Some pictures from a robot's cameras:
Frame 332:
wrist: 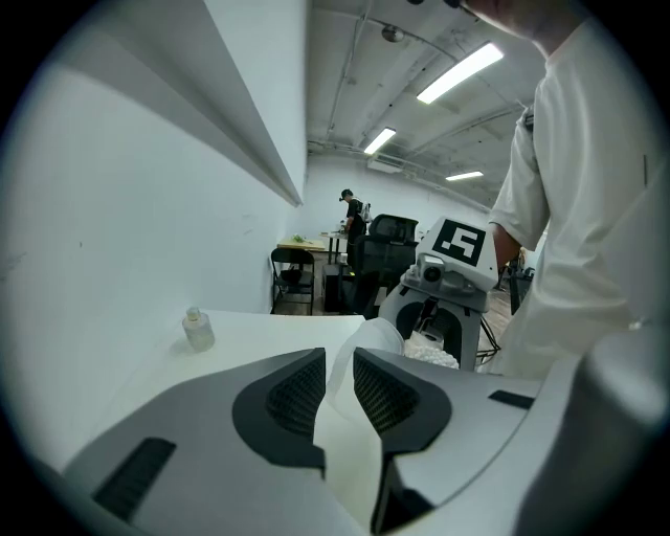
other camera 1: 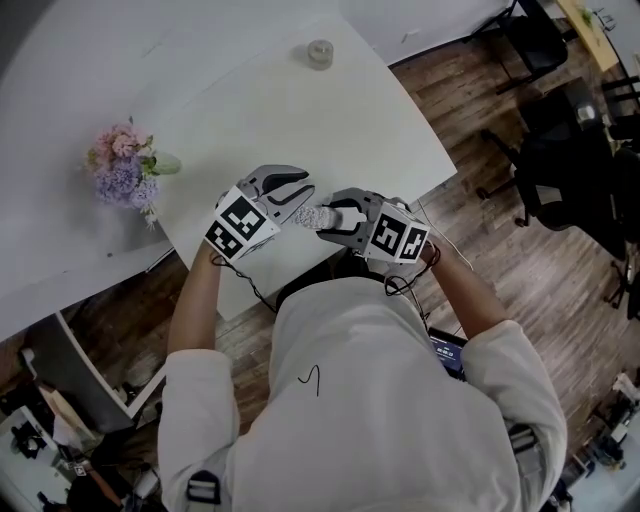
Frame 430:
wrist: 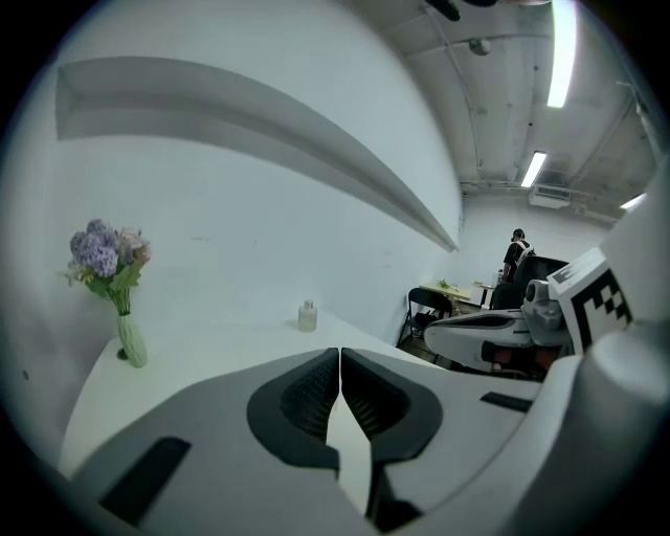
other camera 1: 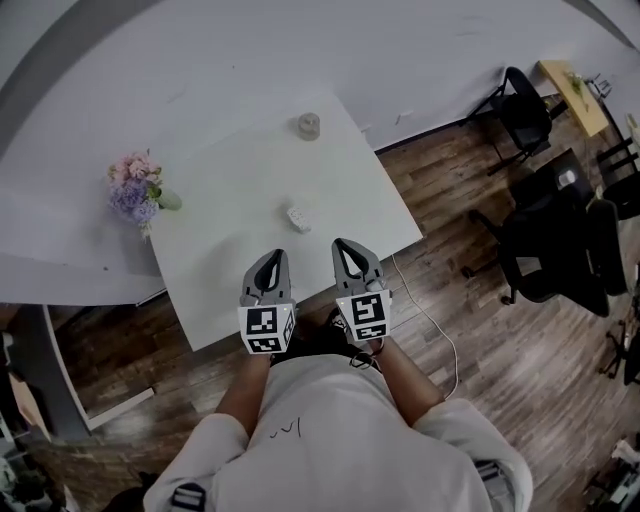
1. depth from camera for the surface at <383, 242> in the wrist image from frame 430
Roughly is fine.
around 1.1 meters
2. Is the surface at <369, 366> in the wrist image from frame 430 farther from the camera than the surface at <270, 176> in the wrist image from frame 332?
nope
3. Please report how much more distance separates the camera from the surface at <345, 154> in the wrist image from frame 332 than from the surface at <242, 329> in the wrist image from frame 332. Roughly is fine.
around 3.6 meters
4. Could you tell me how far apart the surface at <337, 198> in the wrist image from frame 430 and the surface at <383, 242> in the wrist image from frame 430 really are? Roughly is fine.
around 0.5 meters
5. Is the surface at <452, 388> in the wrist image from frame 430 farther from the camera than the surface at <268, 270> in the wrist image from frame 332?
nope
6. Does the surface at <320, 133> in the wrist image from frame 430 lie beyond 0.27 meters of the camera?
yep
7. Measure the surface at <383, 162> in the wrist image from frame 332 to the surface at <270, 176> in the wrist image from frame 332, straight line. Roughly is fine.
around 3.6 meters
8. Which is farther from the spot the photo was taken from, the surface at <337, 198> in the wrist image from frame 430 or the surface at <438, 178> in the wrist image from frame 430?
the surface at <438, 178> in the wrist image from frame 430
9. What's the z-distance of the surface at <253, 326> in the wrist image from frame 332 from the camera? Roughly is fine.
around 0.4 meters
